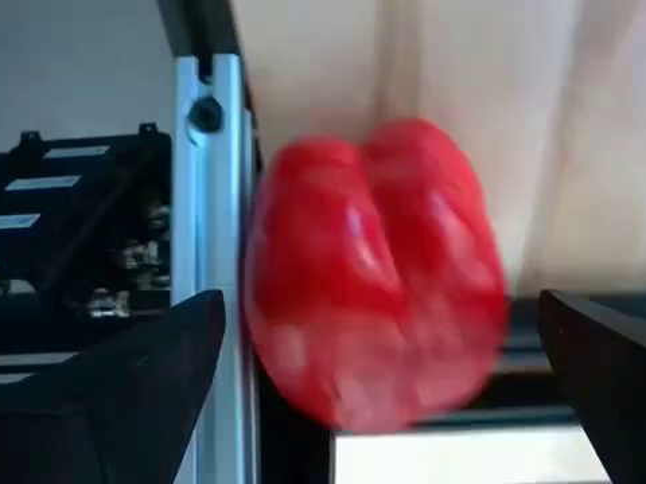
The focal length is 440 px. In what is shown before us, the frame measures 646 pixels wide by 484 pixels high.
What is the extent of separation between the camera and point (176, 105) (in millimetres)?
141

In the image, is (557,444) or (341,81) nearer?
(341,81)

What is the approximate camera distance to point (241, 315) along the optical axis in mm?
129

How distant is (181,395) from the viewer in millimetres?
87

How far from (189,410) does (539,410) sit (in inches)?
7.29

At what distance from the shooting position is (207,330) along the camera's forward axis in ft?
0.323

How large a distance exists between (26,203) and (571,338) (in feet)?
0.973

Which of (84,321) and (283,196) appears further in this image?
(84,321)

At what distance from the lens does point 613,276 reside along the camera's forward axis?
17.5cm

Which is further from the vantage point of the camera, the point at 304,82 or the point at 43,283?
the point at 43,283

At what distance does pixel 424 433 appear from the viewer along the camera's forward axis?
239mm

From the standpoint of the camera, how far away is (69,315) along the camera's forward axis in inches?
8.91

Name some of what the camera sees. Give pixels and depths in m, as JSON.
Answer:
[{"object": "red pepper", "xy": [372, 269], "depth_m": 0.102}, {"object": "metal rail", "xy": [221, 202], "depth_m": 0.136}]

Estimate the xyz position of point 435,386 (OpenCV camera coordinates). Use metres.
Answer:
(0.031, 0.040, 0.119)

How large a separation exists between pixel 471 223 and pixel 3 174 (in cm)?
31.2

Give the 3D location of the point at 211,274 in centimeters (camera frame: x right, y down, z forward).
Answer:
(-3.3, 1.0, 13.2)

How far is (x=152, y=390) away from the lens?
0.253 feet

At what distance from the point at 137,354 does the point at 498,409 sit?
192 millimetres
